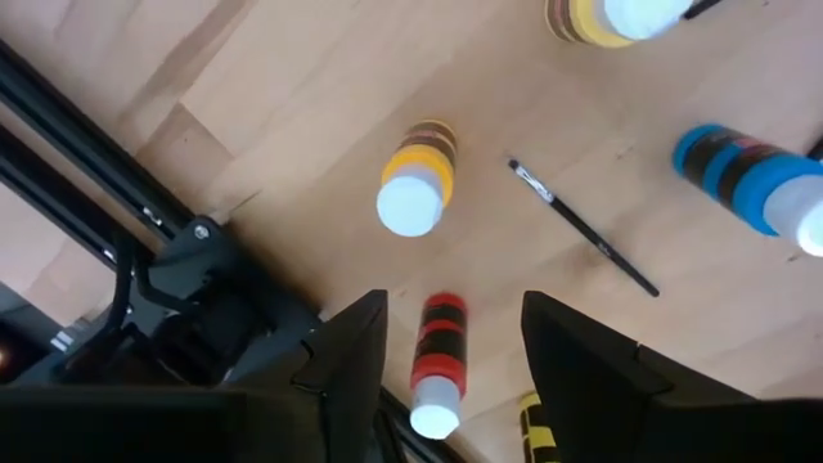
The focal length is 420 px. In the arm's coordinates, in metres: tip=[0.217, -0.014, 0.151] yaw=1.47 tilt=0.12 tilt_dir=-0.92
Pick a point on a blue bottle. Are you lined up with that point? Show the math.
Blue bottle: pixel (760, 179)
Going straight down, the gripper lands at: (455, 196)
Offset right in the image ≈ 0.130 m
Offset up in the image ≈ 0.011 m
Image right, in the arm's axes = (cos(yaw), sin(yaw)) = (cos(1.47), sin(1.47)) = (0.101, 0.995)
Image up, in the arm's axes = (-sin(yaw), cos(yaw)) = (-0.995, 0.101)
Move = offset right × image right + offset up × image up = 0.130 × (0.101, 0.995) + 0.011 × (-0.995, 0.101) = (0.002, 0.130) m
New position = tip + move = (0.217, -0.014) + (0.002, 0.130) = (0.219, 0.116) m
Distance to move = √(0.002² + 0.130²) = 0.130 m
Lined up (within 0.02 m)? 0.130 ≥ 0.02, so no
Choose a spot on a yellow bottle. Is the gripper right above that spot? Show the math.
Yellow bottle: pixel (414, 192)
Going straight down, the gripper lands at: (455, 196)
Offset right in the image ≈ -0.017 m
Offset up in the image ≈ 0.008 m
Image right, in the arm's axes = (cos(yaw), sin(yaw)) = (cos(1.47), sin(1.47)) = (0.101, 0.995)
Image up, in the arm's axes = (-sin(yaw), cos(yaw)) = (-0.995, 0.101)
Move = offset right × image right + offset up × image up = -0.017 × (0.101, 0.995) + 0.008 × (-0.995, 0.101) = (-0.010, -0.016) m
New position = tip + move = (0.217, -0.014) + (-0.010, -0.016) = (0.207, -0.030) m
Distance to move = √((-0.010)² + (-0.016)²) = 0.019 m
Lined up (within 0.02 m)? 0.019 < 0.02, so yes
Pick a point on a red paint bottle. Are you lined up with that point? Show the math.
Red paint bottle: pixel (439, 347)
Going straight down, the gripper lands at: (455, 196)
Offset right in the image ≈ -0.006 m
Offset up in the image ≈ -0.106 m
Image right, in the arm's axes = (cos(yaw), sin(yaw)) = (cos(1.47), sin(1.47)) = (0.101, 0.995)
Image up, in the arm's axes = (-sin(yaw), cos(yaw)) = (-0.995, 0.101)
Move = offset right × image right + offset up × image up = -0.006 × (0.101, 0.995) + (-0.106) × (-0.995, 0.101) = (0.105, -0.017) m
New position = tip + move = (0.217, -0.014) + (0.105, -0.017) = (0.322, -0.031) m
Distance to move = √(0.105² + (-0.017)²) = 0.106 m
Lined up (within 0.02 m)? 0.106 ≥ 0.02, so no
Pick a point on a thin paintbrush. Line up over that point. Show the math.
Thin paintbrush: pixel (585, 232)
Going straight down, the gripper lands at: (455, 196)
Offset right in the image ≈ 0.085 m
Offset up in the image ≈ -0.048 m
Image right, in the arm's axes = (cos(yaw), sin(yaw)) = (cos(1.47), sin(1.47)) = (0.101, 0.995)
Image up, in the arm's axes = (-sin(yaw), cos(yaw)) = (-0.995, 0.101)
Move = offset right × image right + offset up × image up = 0.085 × (0.101, 0.995) + (-0.048) × (-0.995, 0.101) = (0.056, 0.080) m
New position = tip + move = (0.217, -0.014) + (0.056, 0.080) = (0.273, 0.066) m
Distance to move = √(0.056² + 0.080²) = 0.098 m
Lined up before the move (within 0.02 m)? 0.098 ≥ 0.02, so no
